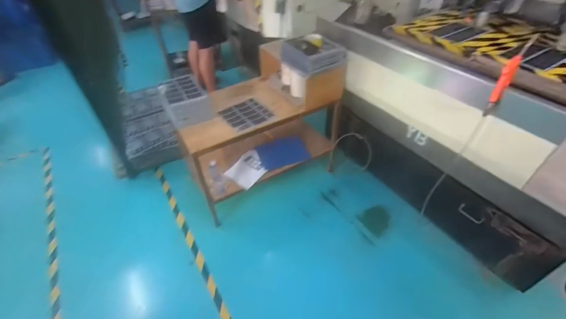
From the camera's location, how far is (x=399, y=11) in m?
1.846

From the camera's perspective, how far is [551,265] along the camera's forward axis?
45.32 inches

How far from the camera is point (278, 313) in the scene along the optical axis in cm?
197.9

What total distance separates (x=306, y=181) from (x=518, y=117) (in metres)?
1.189

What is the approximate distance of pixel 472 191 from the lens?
49.56 inches

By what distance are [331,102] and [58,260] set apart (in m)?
1.749

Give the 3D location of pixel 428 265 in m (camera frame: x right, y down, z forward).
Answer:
(0.826, 0.602, 1.606)

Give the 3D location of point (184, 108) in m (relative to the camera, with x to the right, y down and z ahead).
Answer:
(-0.502, -0.258, 1.420)

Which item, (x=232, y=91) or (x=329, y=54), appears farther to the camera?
(x=232, y=91)

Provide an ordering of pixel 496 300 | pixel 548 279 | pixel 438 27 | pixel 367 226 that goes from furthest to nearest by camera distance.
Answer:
pixel 367 226 > pixel 438 27 > pixel 496 300 > pixel 548 279

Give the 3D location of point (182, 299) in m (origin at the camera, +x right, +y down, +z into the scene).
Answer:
(-0.537, 0.740, 1.464)

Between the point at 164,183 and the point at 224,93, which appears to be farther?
the point at 164,183

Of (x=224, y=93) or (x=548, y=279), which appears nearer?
(x=548, y=279)

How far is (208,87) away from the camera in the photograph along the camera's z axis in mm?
2532

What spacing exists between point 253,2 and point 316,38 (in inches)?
43.02

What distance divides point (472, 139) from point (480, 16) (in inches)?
31.26

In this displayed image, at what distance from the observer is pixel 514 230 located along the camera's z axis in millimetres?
1185

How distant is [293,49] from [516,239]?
131.2 cm

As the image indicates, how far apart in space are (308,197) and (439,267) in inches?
33.07

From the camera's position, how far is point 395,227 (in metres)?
1.696

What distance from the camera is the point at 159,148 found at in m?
1.962

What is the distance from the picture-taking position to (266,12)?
2058 mm

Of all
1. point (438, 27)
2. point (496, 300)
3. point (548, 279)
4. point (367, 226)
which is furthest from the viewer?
point (367, 226)
